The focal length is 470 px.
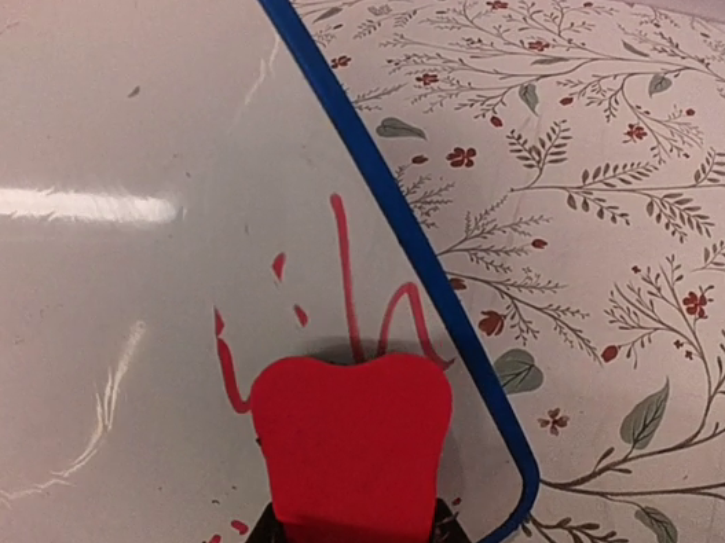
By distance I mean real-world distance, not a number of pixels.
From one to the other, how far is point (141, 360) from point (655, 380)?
18.2 centimetres

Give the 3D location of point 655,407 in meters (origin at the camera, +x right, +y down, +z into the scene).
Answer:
(0.116, 0.053, 0.155)

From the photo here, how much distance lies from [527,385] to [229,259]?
0.128 metres

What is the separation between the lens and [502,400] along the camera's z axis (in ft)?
0.409

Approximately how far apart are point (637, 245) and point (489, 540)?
0.147m

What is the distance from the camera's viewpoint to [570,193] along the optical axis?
0.219 metres

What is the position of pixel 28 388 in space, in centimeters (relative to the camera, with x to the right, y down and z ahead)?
(-8.2, 2.8, 9.2)

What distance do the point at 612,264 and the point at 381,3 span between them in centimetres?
31.2

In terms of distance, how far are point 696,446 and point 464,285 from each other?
0.401 ft

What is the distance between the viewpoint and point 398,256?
0.111 m

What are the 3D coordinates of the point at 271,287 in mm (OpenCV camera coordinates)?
(-20, 4, 105)

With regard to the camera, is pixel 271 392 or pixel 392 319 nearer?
pixel 271 392

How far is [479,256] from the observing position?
211 millimetres

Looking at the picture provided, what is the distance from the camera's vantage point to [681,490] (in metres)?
0.135

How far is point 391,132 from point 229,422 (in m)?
0.207

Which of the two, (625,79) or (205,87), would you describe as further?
(625,79)

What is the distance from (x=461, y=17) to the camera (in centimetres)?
33.6

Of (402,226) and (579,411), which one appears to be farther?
(579,411)

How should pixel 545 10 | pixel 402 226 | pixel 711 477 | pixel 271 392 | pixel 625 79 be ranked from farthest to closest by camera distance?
1. pixel 545 10
2. pixel 625 79
3. pixel 711 477
4. pixel 402 226
5. pixel 271 392

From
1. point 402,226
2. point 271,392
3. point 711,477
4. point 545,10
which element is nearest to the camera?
point 271,392

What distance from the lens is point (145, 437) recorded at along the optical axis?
102 millimetres

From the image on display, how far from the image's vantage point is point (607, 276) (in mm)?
191

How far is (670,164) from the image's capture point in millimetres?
217
